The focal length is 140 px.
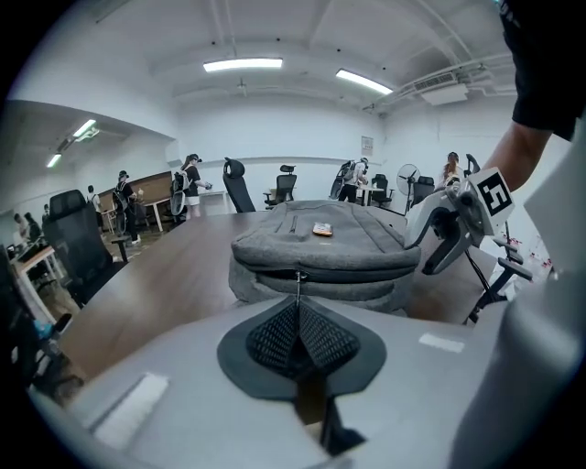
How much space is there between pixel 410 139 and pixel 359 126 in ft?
4.77

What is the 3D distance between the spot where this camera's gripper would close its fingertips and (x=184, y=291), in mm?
243

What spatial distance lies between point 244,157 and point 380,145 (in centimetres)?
401.4

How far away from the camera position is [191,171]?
80.48 inches

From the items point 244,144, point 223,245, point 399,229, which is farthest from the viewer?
point 244,144

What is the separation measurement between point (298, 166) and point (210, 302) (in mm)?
3605

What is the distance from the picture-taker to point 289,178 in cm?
262.0

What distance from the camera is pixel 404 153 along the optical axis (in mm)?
2919

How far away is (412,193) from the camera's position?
2727 mm

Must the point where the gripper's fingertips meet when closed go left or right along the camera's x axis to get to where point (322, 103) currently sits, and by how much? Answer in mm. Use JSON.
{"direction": "right", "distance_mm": 692}

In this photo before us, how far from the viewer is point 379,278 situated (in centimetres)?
13.4

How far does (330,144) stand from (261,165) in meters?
1.87

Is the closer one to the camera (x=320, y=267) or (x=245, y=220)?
(x=320, y=267)

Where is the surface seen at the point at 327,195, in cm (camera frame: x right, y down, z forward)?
(89.9, -100.3, 377.8)

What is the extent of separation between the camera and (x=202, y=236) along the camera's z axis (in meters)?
0.44

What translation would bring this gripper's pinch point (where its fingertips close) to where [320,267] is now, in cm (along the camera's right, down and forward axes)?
(1.7, -1.8, 2.3)

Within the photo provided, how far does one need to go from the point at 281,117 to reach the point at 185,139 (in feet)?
7.76

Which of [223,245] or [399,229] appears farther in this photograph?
[399,229]

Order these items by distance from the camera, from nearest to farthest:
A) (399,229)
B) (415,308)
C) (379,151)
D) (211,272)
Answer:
(415,308) → (211,272) → (399,229) → (379,151)

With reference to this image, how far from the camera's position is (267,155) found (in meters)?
3.05

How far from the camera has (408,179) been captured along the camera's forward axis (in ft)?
8.93

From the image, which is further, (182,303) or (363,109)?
(363,109)

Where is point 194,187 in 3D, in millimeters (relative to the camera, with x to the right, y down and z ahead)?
(-1888, -821, 2196)

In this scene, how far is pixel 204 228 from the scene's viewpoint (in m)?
0.51

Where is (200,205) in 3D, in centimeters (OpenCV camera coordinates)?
(-247.4, -66.8, 319.1)

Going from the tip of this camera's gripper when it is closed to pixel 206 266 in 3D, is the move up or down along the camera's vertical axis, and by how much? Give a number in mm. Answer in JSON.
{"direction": "down", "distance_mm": 28}

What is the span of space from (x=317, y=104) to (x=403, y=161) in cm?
275.8
